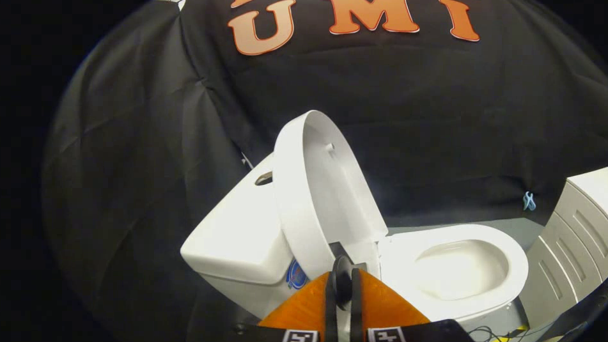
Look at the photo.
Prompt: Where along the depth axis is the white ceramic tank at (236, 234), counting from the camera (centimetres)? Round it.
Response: The camera is 20cm from the white ceramic tank at (236, 234).

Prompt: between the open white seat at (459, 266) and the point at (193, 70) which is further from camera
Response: The point at (193, 70) sits farther back.

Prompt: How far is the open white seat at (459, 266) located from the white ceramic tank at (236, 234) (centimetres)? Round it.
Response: Looks like 62cm.

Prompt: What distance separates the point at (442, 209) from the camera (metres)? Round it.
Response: Approximately 0.92m.

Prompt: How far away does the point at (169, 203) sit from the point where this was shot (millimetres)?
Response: About 663mm.

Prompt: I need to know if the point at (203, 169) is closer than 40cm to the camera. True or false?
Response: False

